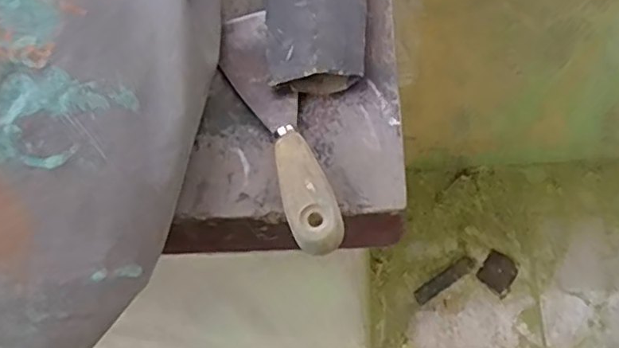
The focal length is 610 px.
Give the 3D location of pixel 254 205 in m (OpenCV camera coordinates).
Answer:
(-0.035, 0.020, 0.395)

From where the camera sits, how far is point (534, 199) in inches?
51.04

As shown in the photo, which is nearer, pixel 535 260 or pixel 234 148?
pixel 234 148

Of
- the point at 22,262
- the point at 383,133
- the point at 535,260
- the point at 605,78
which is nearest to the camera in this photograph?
the point at 22,262

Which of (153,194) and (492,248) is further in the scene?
(492,248)

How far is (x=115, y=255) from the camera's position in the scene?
0.34 meters

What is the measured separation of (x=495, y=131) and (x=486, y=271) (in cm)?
29.0

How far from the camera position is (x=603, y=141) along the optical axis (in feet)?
4.06

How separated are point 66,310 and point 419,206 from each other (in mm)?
1046

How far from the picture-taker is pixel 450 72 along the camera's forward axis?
1044mm

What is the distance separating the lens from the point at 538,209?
128.6 cm

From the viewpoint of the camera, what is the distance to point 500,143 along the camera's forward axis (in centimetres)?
124.3

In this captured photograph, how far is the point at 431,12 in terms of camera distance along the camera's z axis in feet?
2.98

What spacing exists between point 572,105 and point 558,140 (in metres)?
0.12

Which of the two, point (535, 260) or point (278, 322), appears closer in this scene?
point (278, 322)

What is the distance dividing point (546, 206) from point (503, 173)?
0.12m

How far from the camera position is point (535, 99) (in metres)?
1.12

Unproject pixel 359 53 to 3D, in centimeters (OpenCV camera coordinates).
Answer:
(3.6, -8.6, 42.8)

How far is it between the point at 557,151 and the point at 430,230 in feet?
1.05

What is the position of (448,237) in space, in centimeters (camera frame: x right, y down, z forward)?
(29.7, 13.5, 128.8)

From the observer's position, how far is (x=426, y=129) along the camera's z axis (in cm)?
119.2

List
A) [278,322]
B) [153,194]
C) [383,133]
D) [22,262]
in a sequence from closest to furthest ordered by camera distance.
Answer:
[22,262]
[153,194]
[383,133]
[278,322]

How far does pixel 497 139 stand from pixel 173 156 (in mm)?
987
